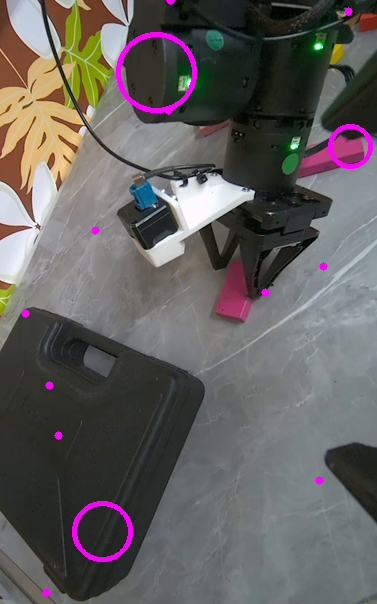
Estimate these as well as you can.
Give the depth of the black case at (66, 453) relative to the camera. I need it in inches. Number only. 11.1
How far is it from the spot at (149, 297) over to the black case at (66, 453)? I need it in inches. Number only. 7.3
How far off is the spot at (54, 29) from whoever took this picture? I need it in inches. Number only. 21.2
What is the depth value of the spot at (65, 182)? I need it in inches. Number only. 21.6
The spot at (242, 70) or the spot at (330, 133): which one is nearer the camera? spot at (242, 70)
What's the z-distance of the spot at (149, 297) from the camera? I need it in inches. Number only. 15.2
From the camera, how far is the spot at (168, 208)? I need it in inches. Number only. 9.0
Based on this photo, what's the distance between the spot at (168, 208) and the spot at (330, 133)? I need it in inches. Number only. 9.4
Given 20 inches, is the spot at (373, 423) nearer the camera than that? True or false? true
